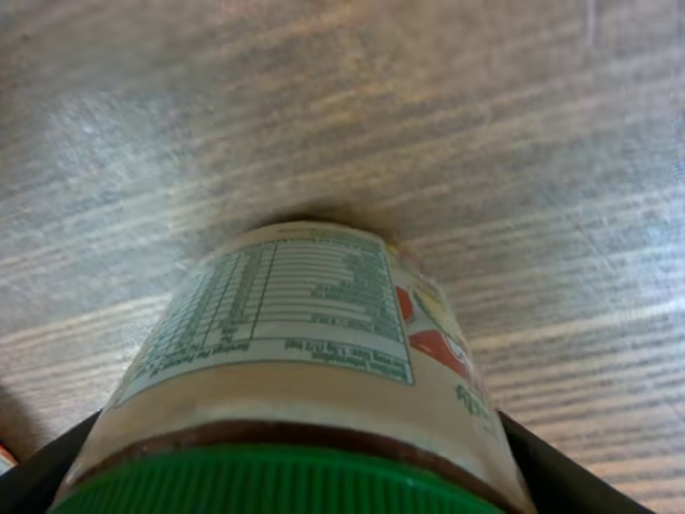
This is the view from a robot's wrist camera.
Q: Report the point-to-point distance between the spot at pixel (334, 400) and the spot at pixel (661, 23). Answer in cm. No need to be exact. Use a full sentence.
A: Measured point to point, the spot at pixel (334, 400) and the spot at pixel (661, 23) are 8 cm apart.
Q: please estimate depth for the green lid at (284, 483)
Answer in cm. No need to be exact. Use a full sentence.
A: The distance between the lens and the green lid at (284, 483) is 5 cm.
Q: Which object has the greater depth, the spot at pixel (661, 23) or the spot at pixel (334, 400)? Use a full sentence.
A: From the camera's viewpoint, the farther of the spot at pixel (661, 23) and the spot at pixel (334, 400) is the spot at pixel (661, 23).
